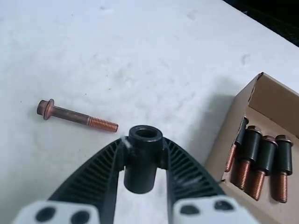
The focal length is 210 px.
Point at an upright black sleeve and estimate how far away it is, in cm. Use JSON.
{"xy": [142, 163], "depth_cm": 12.3}
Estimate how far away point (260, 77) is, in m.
0.237
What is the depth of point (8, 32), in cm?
24.2
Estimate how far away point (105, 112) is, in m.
0.220
